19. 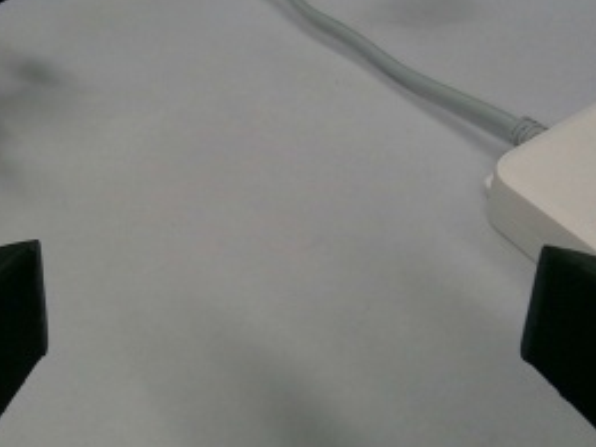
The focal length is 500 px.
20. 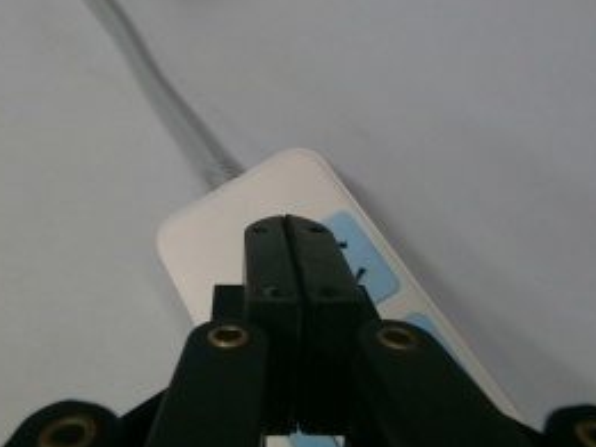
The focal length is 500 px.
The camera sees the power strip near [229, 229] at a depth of 17.7 centimeters.
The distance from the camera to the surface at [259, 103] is 23.1 centimeters.
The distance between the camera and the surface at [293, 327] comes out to 7.5 centimeters.
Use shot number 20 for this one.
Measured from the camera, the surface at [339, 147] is 21.9 centimeters away.
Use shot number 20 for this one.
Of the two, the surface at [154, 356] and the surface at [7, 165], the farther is the surface at [7, 165].
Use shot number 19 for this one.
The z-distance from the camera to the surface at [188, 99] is 30.8 centimeters.
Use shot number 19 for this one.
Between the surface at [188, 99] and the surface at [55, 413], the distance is 19.8 centimeters.
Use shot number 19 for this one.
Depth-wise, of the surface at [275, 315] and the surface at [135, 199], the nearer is the surface at [275, 315].
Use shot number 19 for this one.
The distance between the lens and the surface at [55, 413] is 18.8 centimeters.
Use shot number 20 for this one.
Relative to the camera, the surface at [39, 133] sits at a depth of 23.5 centimeters.
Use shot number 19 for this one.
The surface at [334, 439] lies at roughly 16.8 centimeters from the camera.
